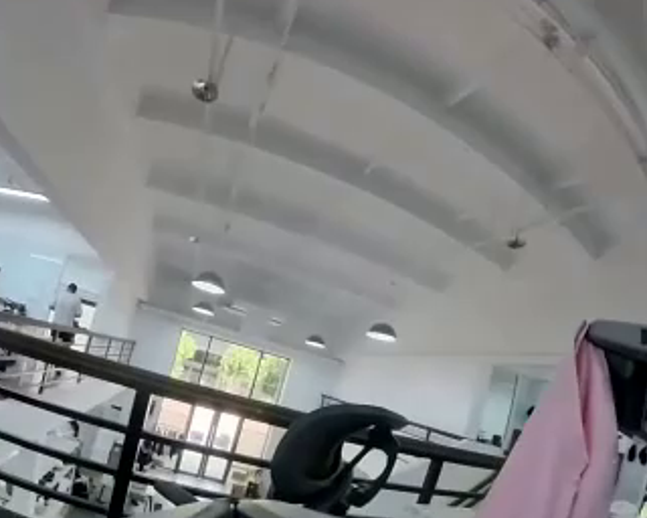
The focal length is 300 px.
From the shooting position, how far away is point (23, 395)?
2.368ft

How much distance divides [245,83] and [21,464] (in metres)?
5.33

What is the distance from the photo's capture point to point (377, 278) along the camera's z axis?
6.92 metres

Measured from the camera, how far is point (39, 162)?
1.90 m

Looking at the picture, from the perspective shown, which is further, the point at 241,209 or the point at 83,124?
the point at 241,209

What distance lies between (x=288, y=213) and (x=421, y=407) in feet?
15.06

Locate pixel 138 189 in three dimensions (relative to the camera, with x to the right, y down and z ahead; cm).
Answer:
(-312.3, -140.8, 487.6)

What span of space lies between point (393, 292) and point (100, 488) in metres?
7.89

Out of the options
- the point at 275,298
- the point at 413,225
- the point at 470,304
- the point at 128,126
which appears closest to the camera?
the point at 128,126

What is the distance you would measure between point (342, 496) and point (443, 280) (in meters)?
6.62

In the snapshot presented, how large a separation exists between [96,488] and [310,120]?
7578 mm

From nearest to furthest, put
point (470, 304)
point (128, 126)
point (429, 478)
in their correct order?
point (429, 478) → point (128, 126) → point (470, 304)

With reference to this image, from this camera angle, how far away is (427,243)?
18.247ft

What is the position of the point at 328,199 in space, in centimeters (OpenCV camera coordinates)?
(8.9, -92.7, 501.3)

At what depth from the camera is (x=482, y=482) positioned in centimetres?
347.2

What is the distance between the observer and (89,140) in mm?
2701

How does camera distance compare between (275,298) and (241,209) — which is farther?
(275,298)

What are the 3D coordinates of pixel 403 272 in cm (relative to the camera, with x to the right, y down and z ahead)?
(154.0, 22.1, 616.9)

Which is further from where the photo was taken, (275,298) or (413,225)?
(275,298)

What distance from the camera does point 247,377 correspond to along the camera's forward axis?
7.47m

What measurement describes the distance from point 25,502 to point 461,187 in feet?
24.73

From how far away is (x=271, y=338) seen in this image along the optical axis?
7933 mm

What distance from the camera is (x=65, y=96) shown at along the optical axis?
201.0 centimetres
